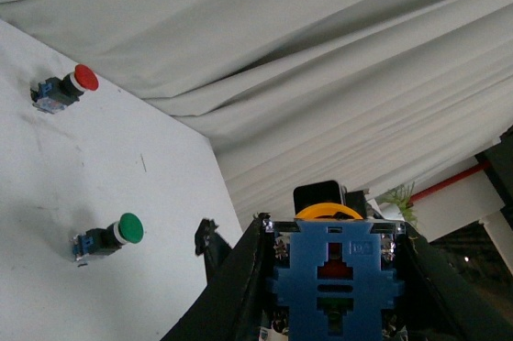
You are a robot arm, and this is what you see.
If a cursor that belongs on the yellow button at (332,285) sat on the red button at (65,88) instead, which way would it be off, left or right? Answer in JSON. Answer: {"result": "left"}
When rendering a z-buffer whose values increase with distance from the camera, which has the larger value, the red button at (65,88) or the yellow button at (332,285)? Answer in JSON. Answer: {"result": "the red button"}
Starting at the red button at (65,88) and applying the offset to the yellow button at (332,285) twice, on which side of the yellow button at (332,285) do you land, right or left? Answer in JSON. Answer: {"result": "right"}
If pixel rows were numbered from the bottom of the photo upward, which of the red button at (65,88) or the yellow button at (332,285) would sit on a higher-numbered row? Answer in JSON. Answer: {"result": "the red button"}
